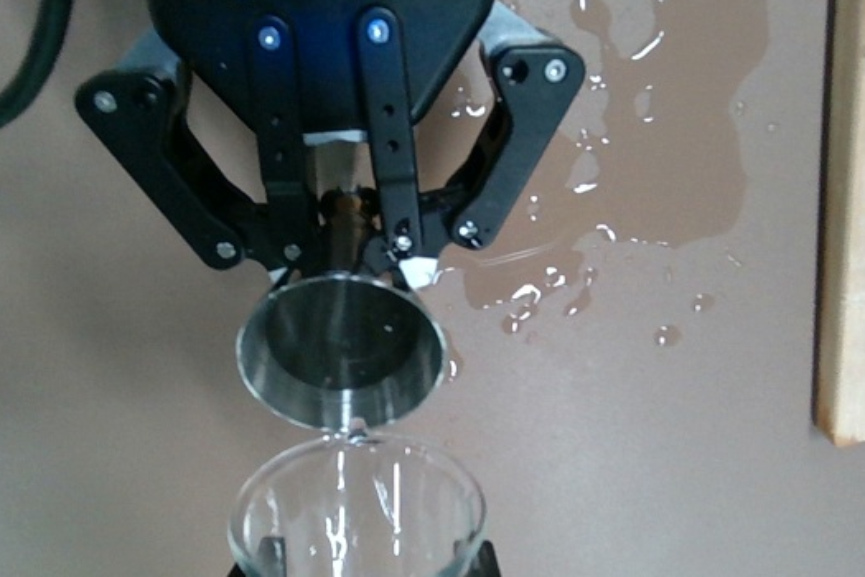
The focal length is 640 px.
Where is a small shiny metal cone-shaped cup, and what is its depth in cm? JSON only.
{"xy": [340, 348], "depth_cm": 15.0}
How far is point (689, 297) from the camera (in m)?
0.297
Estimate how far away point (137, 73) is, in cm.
14.8
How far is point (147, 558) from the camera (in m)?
0.337
